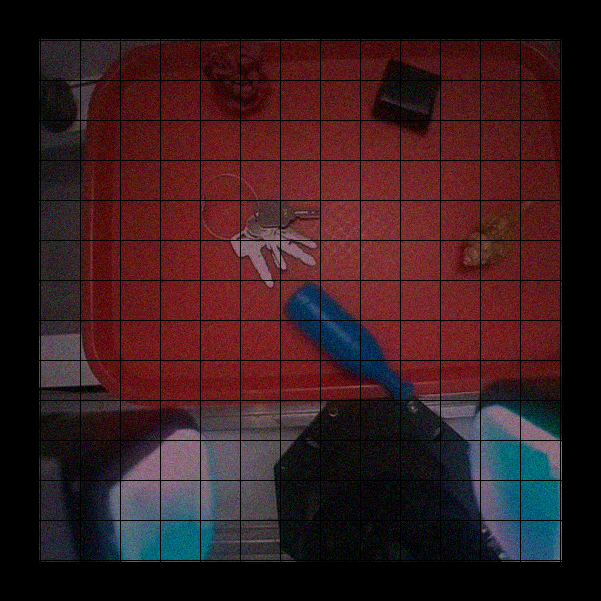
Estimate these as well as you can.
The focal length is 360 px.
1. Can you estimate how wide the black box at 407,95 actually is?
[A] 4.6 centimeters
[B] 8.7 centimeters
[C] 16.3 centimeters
A
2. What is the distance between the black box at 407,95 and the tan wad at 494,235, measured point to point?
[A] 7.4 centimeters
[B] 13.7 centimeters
B
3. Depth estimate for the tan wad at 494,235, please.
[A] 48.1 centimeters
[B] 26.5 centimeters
B
